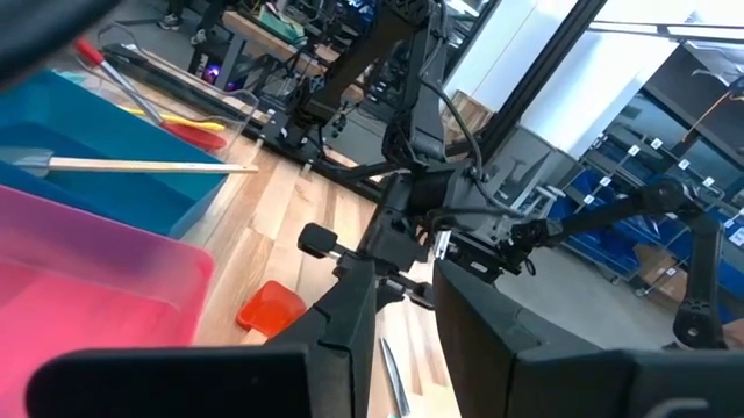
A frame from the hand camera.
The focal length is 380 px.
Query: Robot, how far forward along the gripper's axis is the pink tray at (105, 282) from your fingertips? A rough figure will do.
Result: 20 centimeters.
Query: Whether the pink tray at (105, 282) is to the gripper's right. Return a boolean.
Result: False
